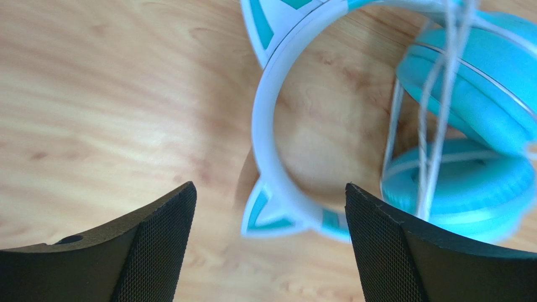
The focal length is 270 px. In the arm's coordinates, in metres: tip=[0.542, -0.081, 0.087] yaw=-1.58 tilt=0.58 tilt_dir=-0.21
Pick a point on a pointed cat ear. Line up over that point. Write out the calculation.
Pointed cat ear: at (267, 222)
Going straight down, the gripper lands at: (263, 160)
Offset right in the picture ≈ 0.004 m
Offset up in the picture ≈ -0.055 m
Picture right, in the arm's axes = (cos(yaw), sin(yaw)) = (cos(-1.58), sin(-1.58)) = (-0.009, -1.000)
Picture up, in the arm's axes = (-sin(yaw), cos(yaw)) = (1.000, -0.009)
Move = offset right × picture right + offset up × picture up = 0.004 × (-0.009, -1.000) + (-0.055) × (1.000, -0.009) = (-0.055, -0.004) m
Goal = tip + move = (0.542, -0.081) + (-0.055, -0.004) = (0.487, -0.085) m
Length of the move = √((-0.055)² + (-0.004)²) = 0.055 m
Already lined up (within 0.02 m)? 0.055 ≥ 0.02, so no
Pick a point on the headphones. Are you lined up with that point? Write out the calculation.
Headphones: at (478, 191)
Going straight down, the gripper lands at: (263, 160)
Offset right in the picture ≈ 0.122 m
Offset up in the picture ≈ -0.005 m
Picture right, in the arm's axes = (cos(yaw), sin(yaw)) = (cos(-1.58), sin(-1.58)) = (-0.009, -1.000)
Picture up, in the arm's axes = (-sin(yaw), cos(yaw)) = (1.000, -0.009)
Move = offset right × picture right + offset up × picture up = 0.122 × (-0.009, -1.000) + (-0.005) × (1.000, -0.009) = (-0.006, -0.122) m
Goal = tip + move = (0.542, -0.081) + (-0.006, -0.122) = (0.536, -0.203) m
Length of the move = √((-0.006)² + (-0.122)²) = 0.122 m
Lined up (within 0.02 m)? 0.122 ≥ 0.02, so no
